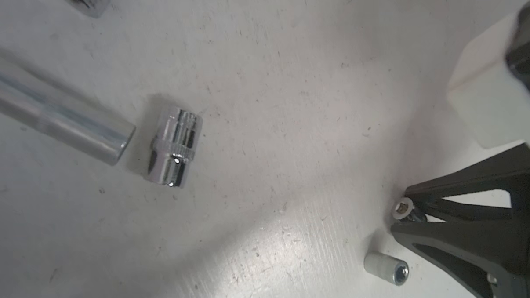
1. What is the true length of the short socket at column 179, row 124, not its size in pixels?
1.1 inches
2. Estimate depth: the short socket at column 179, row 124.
4.5 inches
